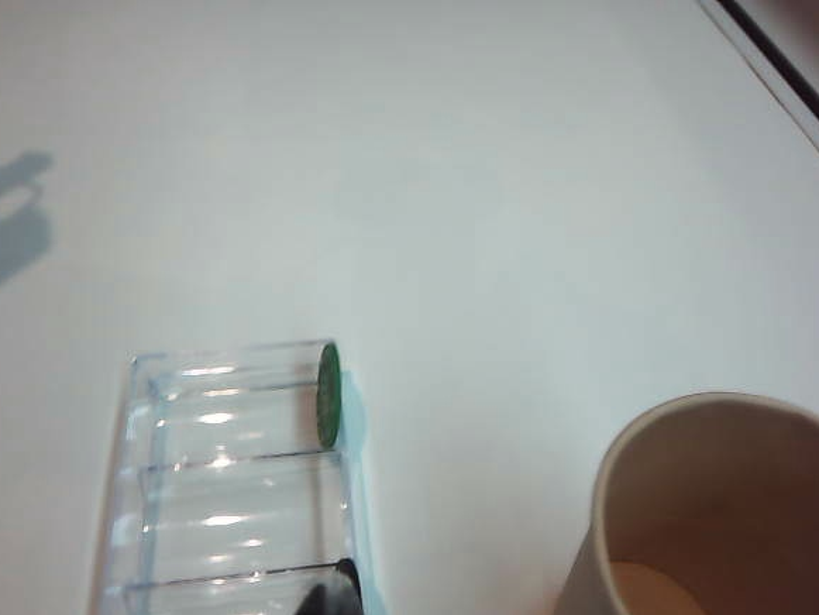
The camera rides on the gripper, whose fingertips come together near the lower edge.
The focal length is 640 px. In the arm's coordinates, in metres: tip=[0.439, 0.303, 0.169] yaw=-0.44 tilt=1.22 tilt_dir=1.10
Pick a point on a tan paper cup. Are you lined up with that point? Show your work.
Tan paper cup: at (702, 574)
Spot straight below the gripper: below the picture
Gap right in the picture ~ 0.115 m
Gap up in the picture ~ 0.038 m
Picture right, in the arm's axes = (cos(yaw), sin(yaw)) = (cos(-0.44), sin(-0.44)) = (0.905, -0.426)
Picture up, in the arm's axes = (-sin(yaw), cos(yaw)) = (0.426, 0.905)
Move = gap right * picture right + gap up * picture up = 0.115 * (0.905, -0.426) + 0.038 * (0.426, 0.905) = (0.120, -0.015) m
New position = tip + move = (0.439, 0.303) + (0.120, -0.015) = (0.559, 0.288) m
Distance to move = sqrt(0.120**2 + (-0.015)**2) = 0.121 m
Lined up (within 0.02 m)? 0.121 >= 0.02, so no
